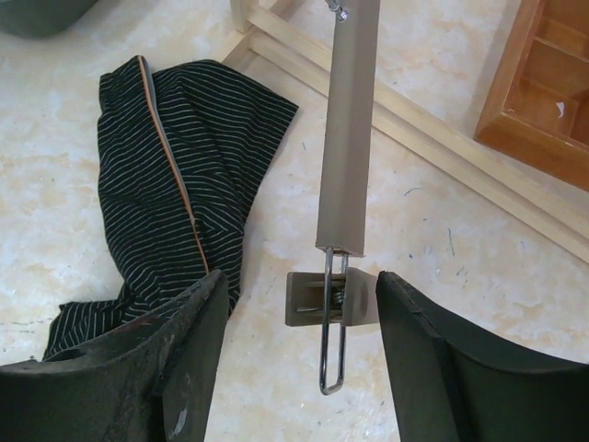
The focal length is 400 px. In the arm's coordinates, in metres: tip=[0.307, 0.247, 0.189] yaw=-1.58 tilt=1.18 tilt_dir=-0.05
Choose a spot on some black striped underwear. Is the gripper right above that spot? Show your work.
Black striped underwear: at (194, 123)
Spot straight below the gripper: (305, 278)
Gap right in the picture ≈ -0.079 m
Gap up in the picture ≈ 0.147 m
Picture right, in the arm's axes = (cos(yaw), sin(yaw)) = (cos(-1.58), sin(-1.58)) = (-0.009, -1.000)
Picture up, in the arm's axes = (-sin(yaw), cos(yaw)) = (1.000, -0.009)
Move = gap right × picture right + gap up × picture up = -0.079 × (-0.009, -1.000) + 0.147 × (1.000, -0.009) = (0.148, 0.078) m
Target = tip + move = (0.307, 0.247) + (0.148, 0.078) = (0.455, 0.325) m
Distance to move = √(0.148² + 0.078²) = 0.167 m
Lined up (within 0.02 m)? 0.167 ≥ 0.02, so no
